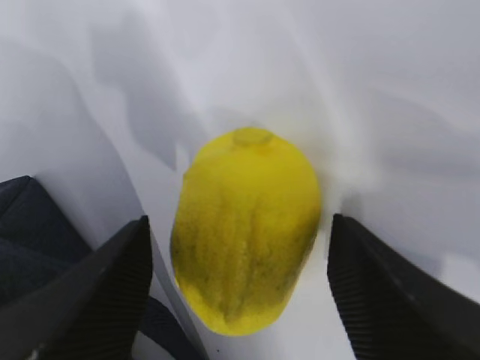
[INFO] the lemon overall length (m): 0.063
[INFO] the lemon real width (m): 0.043
